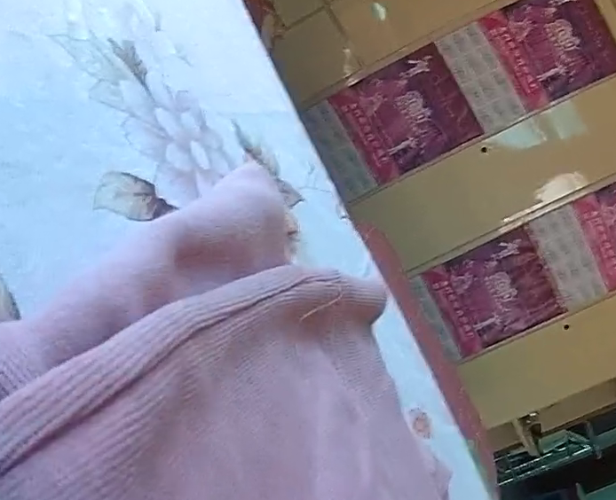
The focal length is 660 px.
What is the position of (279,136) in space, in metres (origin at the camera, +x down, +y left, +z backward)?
(-0.067, 0.016, -0.390)

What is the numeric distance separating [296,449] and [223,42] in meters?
0.259

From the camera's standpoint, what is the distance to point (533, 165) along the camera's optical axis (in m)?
2.338

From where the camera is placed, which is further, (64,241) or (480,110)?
(480,110)

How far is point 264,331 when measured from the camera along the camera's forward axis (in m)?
0.211

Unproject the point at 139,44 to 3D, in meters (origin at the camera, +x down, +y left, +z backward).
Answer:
(-0.092, 0.071, -0.275)

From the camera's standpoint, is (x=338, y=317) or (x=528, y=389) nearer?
(x=338, y=317)

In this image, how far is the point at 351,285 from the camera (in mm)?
298

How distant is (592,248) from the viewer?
2360 mm

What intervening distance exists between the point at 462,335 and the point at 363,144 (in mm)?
822

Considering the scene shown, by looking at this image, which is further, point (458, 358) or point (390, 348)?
point (458, 358)

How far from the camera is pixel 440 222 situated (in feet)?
8.035

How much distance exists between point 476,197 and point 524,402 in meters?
0.861

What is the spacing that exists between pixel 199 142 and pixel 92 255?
0.117 meters

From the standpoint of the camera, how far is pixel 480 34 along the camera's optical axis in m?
2.260

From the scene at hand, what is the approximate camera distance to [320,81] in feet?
7.859

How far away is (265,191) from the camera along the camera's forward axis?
0.254 meters
